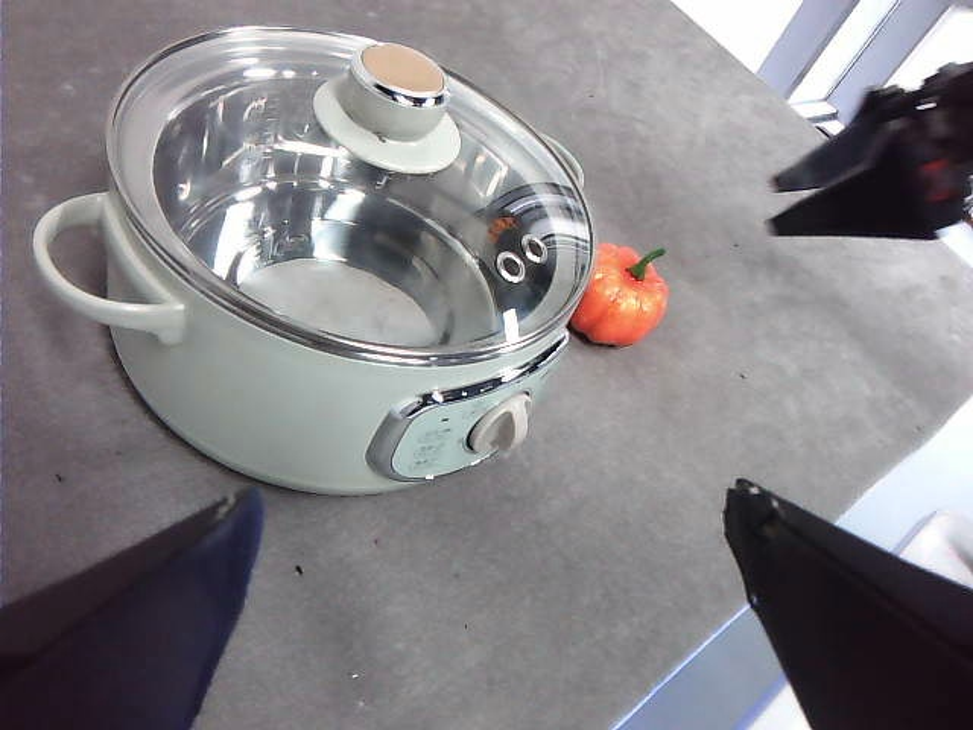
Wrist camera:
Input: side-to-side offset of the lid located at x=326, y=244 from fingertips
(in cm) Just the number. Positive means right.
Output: -11.7
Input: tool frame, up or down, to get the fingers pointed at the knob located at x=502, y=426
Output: down
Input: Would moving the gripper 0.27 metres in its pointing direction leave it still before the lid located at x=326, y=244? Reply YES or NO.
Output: YES
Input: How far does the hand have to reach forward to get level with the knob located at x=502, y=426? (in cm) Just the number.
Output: 19.7
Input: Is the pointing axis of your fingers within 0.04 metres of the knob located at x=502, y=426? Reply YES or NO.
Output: NO
